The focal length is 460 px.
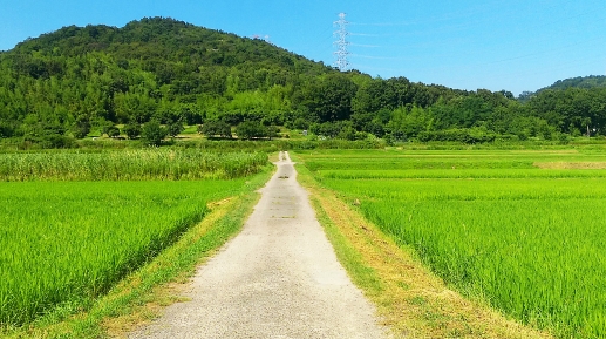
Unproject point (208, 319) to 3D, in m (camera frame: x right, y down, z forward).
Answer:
(-1.24, 1.96, 5.99)

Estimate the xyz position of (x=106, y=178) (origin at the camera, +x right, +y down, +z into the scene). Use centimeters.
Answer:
(-1448, 69, 3359)

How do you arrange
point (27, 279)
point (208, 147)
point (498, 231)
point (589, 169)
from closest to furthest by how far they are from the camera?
point (27, 279) < point (498, 231) < point (589, 169) < point (208, 147)

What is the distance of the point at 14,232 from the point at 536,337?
34.7ft

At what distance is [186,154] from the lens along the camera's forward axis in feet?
124

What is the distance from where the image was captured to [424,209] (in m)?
15.7

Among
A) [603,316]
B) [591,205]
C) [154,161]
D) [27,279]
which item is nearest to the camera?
[603,316]

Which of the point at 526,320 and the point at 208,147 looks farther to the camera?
the point at 208,147

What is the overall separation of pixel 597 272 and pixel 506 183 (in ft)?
75.7

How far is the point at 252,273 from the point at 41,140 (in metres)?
70.7

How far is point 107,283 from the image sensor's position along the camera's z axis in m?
7.65

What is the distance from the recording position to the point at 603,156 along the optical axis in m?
54.6

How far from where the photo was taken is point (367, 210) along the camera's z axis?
16.5 metres

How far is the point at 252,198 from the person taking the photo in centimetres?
2182

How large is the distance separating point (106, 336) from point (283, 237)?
288 inches

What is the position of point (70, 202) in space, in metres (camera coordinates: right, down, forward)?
(-9.19, 1.30, 18.06)

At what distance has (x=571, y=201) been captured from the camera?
64.0 ft

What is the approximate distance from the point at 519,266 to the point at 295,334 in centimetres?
422

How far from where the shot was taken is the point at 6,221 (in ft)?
40.8

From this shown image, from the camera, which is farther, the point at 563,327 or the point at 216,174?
the point at 216,174

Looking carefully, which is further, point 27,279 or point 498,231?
point 498,231

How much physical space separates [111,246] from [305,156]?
191ft

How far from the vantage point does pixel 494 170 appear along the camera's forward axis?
1565 inches
